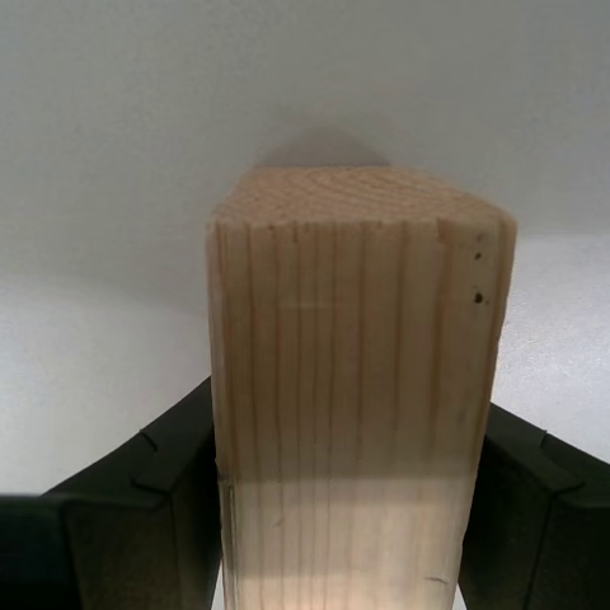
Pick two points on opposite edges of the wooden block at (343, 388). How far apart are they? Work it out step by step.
True size ≈ 3.4 cm
Edge pixels: (214, 388), (491, 388)
Size in pixels = 491 - 214 = 277 px
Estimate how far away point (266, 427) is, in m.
0.063
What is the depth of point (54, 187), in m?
0.109
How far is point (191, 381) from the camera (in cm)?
12.8
